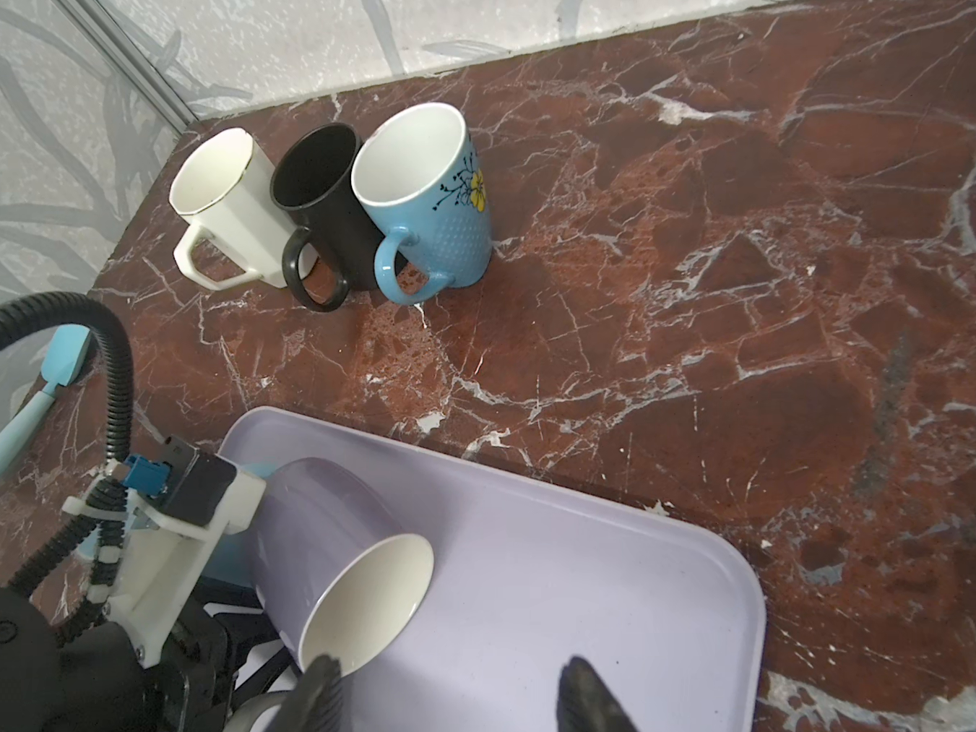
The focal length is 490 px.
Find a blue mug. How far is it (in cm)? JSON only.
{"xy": [424, 132], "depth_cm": 34.1}
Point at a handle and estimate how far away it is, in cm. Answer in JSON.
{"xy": [298, 238], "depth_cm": 37.0}
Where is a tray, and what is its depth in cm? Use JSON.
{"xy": [568, 574], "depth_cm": 27.3}
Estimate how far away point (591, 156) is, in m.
0.395
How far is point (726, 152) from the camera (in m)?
0.346
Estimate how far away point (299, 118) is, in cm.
60.4
